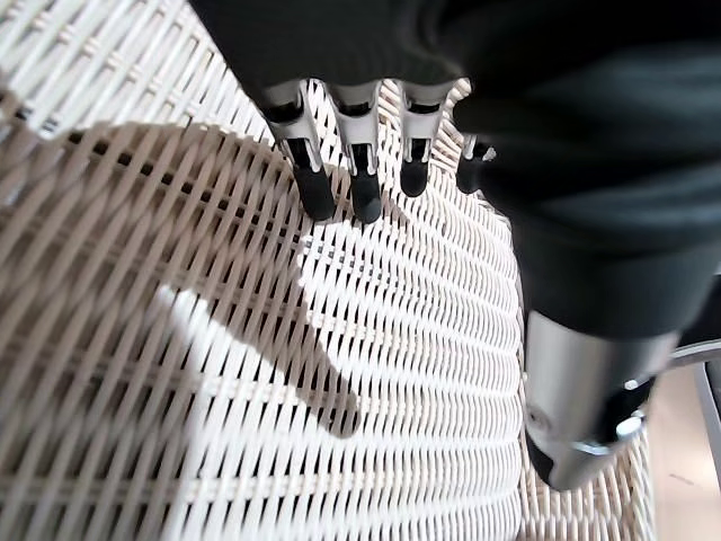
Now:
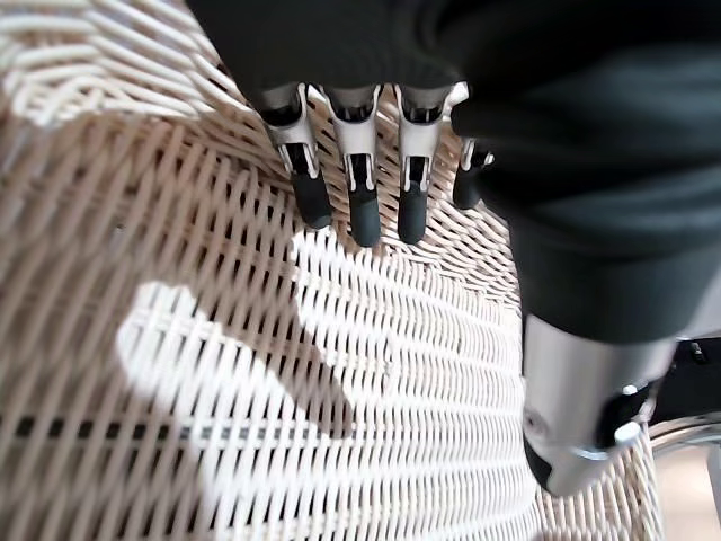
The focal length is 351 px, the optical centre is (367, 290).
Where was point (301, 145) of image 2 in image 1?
on the gripper
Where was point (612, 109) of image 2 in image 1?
on the gripper
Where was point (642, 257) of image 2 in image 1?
on the gripper
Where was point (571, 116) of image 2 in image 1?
on the gripper
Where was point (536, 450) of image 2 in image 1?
on the gripper
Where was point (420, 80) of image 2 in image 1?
on the gripper
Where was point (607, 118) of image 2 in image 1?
on the gripper
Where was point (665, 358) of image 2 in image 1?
on the gripper
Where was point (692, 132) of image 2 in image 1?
on the gripper
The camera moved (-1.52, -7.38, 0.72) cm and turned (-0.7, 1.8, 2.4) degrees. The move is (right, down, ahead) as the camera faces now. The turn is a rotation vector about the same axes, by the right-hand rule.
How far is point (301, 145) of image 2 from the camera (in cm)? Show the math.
Match in image 1: it moves with the camera, so can't triangulate
Depth by eye ≈ 11.5 cm
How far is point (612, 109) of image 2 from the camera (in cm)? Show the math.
Match in image 1: it moves with the camera, so can't triangulate
Depth by eye ≈ 4.3 cm
